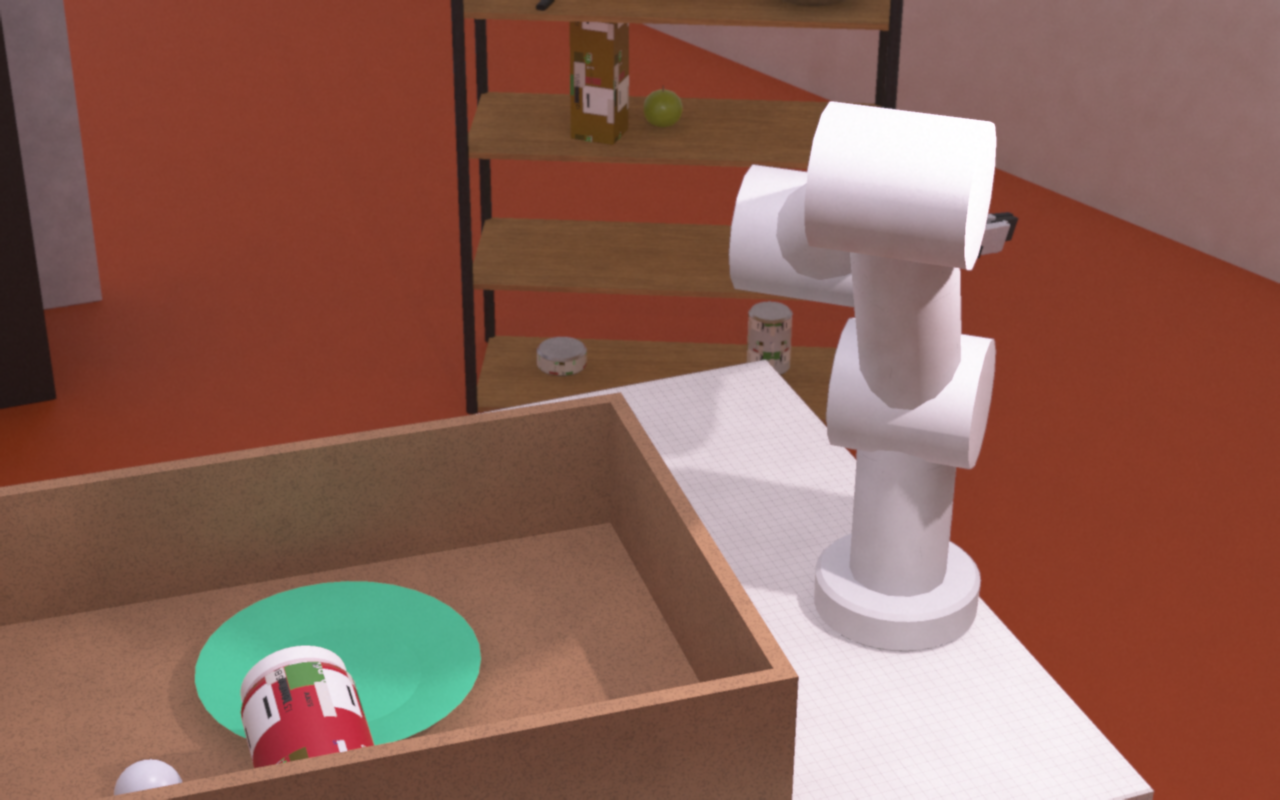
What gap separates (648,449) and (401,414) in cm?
197.7

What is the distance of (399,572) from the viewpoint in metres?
1.79

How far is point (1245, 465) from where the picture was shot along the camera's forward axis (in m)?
3.54

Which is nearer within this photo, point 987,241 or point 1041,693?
point 1041,693

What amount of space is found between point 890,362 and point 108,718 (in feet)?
2.06

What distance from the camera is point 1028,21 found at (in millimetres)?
4352

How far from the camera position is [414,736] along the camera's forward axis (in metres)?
1.60

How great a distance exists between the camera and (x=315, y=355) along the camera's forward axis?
3.84 m

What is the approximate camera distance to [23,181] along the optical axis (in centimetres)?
349.6

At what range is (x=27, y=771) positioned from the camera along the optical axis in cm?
156.9

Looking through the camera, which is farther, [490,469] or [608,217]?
[608,217]

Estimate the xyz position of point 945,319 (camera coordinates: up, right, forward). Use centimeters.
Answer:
(5.6, 21.3, 154.0)

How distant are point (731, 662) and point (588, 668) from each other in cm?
14.6

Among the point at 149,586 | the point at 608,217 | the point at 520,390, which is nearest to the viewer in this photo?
the point at 149,586

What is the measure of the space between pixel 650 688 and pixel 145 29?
3.89 meters

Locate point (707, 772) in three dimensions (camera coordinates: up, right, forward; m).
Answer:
(-0.252, 0.046, 1.495)

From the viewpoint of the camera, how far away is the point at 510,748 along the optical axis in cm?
143.1

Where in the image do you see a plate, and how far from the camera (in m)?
(375, 642), 1.698 m
